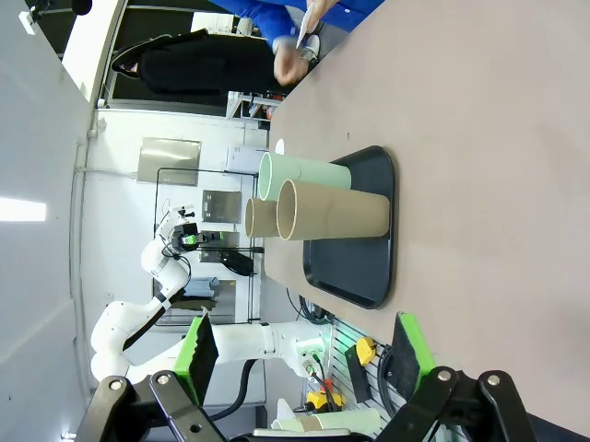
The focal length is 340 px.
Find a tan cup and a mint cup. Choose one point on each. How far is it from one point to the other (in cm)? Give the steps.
Tan cup: pixel (314, 211), depth ≈ 43.2 cm
Mint cup: pixel (277, 169), depth ≈ 54.4 cm
Offset across the image ≈ 9.3 cm
Depth offset = 54.4 - 43.2 = 11.2 cm
Straight-line distance = √(offset across the image² + depth offset²) = √(9.3² + 11.2²) = 14.6 cm
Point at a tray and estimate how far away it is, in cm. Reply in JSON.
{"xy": [353, 269], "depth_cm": 59.4}
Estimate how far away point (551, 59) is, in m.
0.226
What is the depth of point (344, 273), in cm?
62.3
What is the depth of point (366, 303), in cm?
52.4
